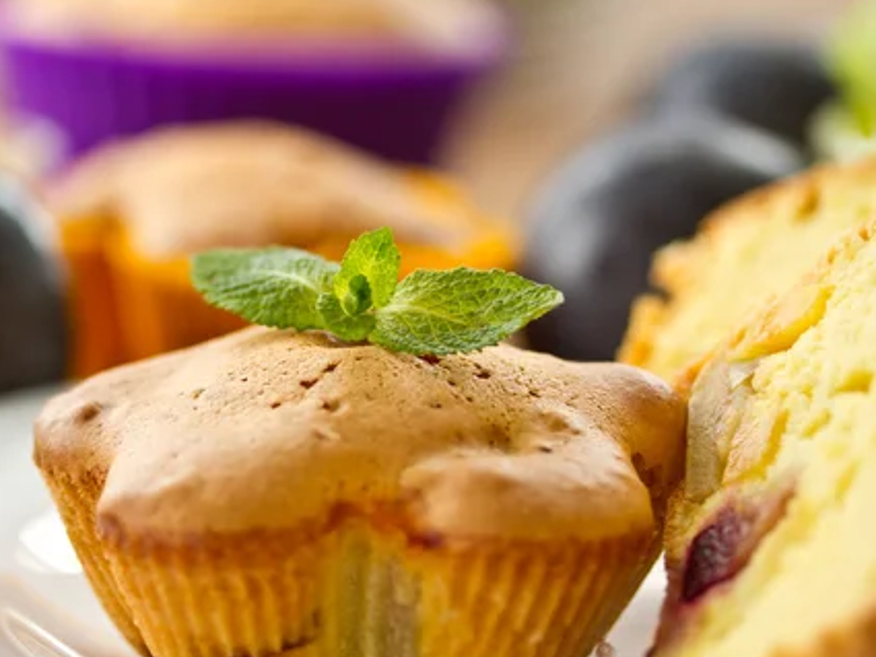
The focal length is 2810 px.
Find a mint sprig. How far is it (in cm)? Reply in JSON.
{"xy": [374, 295], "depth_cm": 31.9}
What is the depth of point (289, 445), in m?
0.294
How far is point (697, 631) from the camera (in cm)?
28.4
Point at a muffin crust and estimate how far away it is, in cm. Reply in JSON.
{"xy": [369, 439], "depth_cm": 29.5}
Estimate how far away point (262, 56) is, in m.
0.627
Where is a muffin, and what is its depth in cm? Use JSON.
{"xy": [363, 520], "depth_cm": 29.4}
